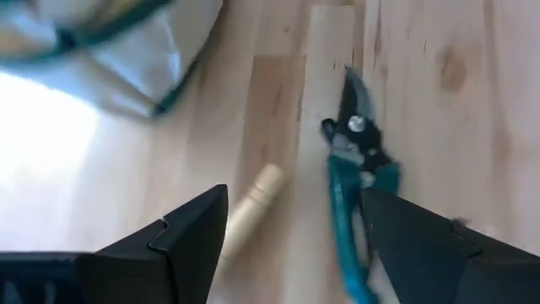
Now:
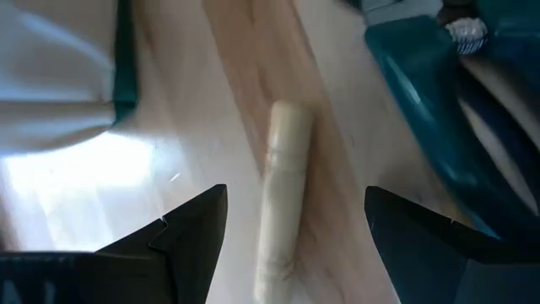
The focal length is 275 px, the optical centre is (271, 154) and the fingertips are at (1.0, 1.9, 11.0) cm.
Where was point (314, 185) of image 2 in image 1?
[269, 218]
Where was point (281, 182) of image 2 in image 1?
[254, 208]
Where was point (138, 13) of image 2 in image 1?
[202, 65]
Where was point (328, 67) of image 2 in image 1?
[304, 161]
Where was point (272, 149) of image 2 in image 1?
[257, 186]
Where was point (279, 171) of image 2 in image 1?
[255, 201]
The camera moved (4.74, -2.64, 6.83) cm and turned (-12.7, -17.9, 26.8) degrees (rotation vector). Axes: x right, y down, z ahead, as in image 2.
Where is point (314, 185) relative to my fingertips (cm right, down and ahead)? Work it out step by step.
In image 1: (269, 218)
Lens distortion: small
With the camera's turn undone = (269, 218) rotated by (12.7, 17.9, -26.8) degrees = (370, 133)
Disparity in x = 370 - 314 = 56 px
Pixels from centre = 370 - 271 = 99 px
Depth = (focal length * move right - pixels from centre * move ahead) / disparity = (275 * 4.74 - 99 * 6.83) / 56 = (1303.5 - 676.17) / 56 = 627.33 / 56 = 11.2 cm
Right of the camera = (x - centre x) * depth / focal length = (314 - 271) * 11.2 / 275 = 1.8 cm
Down from the camera = (y - centre y) * depth / focal length = (185 - 154) * 11.2 / 275 = 1.3 cm
Offset = (right, down, depth) - fingertips = (1.8, 1.3, 11.2) - (1.0, 1.9, 11.0) = (0.8, -0.6, 0.2) cm
Between the fingers? yes
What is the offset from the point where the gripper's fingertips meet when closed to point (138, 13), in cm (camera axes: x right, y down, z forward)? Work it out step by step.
In image 1: (202, 65)
Lens distortion: small
With the camera's turn undone = (202, 65) rotated by (12.7, 17.9, -26.8) degrees = (236, 24)
Disparity in x = 236 - 138 = 98 px
Pixels from centre = 236 - 271 = -35 px
Depth = (focal length * move right - pixels from centre * move ahead) / disparity = (275 * 4.74 - (-35) * 6.83) / 98 = (1303.5 - (-239.05)) / 98 = 1542.55 / 98 = 15.7 cm
Right of the camera = (x - centre x) * depth / focal length = (138 - 271) * 15.7 / 275 = -7.6 cm
Down from the camera = (y - centre y) * depth / focal length = (13 - 154) * 15.7 / 275 = -8.0 cm
Offset = (right, down, depth) - fingertips = (-7.6, -8.0, 15.7) - (1.0, 1.9, 11.0) = (-8.6, -9.9, 4.7) cm
Between the fingers? no
